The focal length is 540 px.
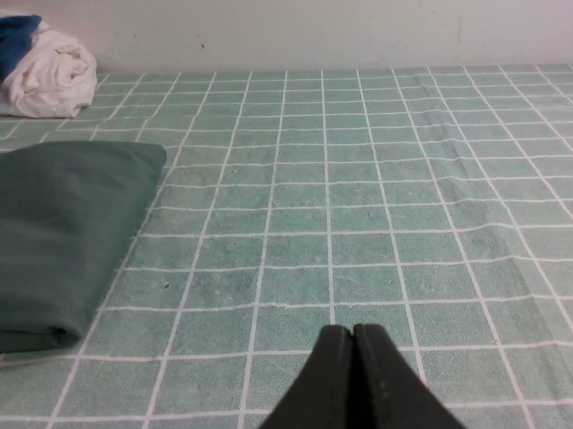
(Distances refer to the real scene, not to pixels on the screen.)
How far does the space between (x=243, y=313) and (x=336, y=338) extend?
0.249m

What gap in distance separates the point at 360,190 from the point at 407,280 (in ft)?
0.411

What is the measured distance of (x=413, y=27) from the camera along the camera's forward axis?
0.707m

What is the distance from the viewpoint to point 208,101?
0.663 metres

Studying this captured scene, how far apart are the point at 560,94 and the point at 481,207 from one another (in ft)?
0.961

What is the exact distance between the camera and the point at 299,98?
66.1 cm

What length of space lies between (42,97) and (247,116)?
0.241 meters

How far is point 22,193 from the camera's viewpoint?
403 millimetres

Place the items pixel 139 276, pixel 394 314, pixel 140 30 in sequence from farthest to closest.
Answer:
pixel 140 30
pixel 139 276
pixel 394 314

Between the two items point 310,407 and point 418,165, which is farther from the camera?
point 418,165

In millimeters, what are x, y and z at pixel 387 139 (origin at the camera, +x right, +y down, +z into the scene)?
(104, -78, 553)

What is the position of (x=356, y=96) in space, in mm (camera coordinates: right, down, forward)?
(85, -144, 656)

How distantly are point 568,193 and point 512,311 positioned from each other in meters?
0.169

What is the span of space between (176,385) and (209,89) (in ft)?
1.541

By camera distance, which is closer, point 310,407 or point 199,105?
point 310,407

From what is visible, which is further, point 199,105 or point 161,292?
point 199,105

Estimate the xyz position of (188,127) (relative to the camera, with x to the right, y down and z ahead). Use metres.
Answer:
(-0.105, -0.094, 0.601)

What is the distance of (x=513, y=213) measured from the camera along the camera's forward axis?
42.3 centimetres

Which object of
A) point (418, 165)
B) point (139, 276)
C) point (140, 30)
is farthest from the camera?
point (140, 30)

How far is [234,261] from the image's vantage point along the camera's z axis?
15.54 inches

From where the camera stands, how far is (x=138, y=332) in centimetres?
34.2

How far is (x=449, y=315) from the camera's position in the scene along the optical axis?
13.07 inches

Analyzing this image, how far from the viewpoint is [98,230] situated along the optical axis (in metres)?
0.375
